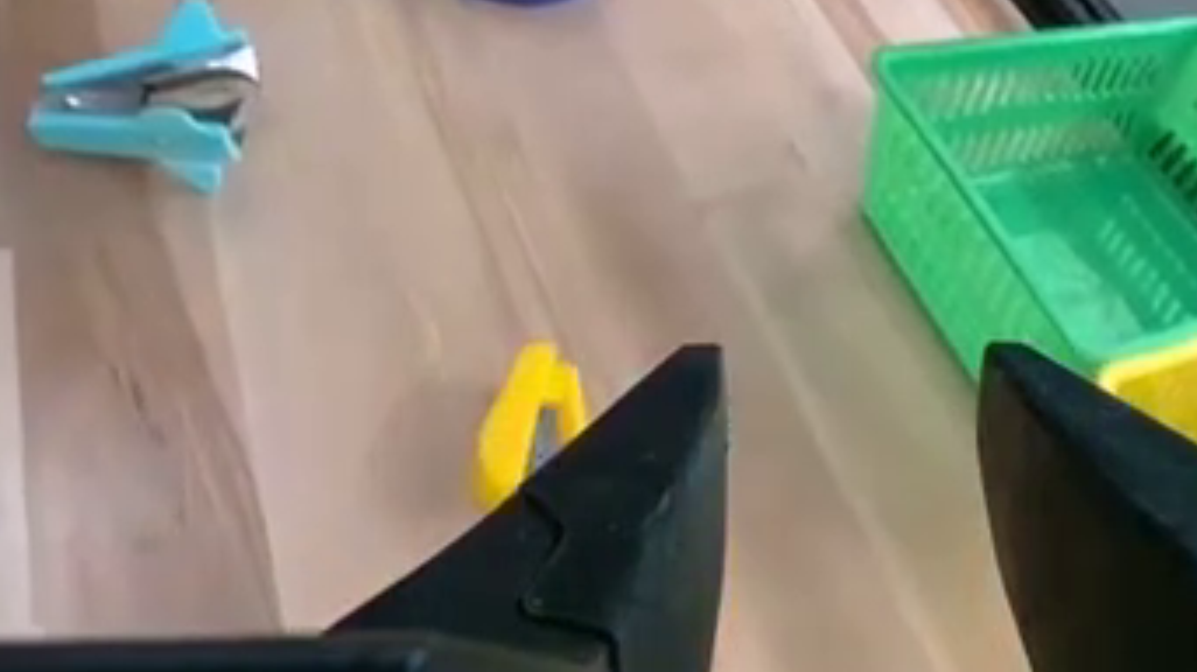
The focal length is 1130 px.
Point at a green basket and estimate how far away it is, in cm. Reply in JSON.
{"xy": [1114, 204], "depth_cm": 40.4}
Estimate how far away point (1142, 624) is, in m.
0.07
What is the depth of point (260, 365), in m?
0.27
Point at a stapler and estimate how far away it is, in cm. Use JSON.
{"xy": [152, 103], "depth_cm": 29.4}
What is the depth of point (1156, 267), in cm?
38.5
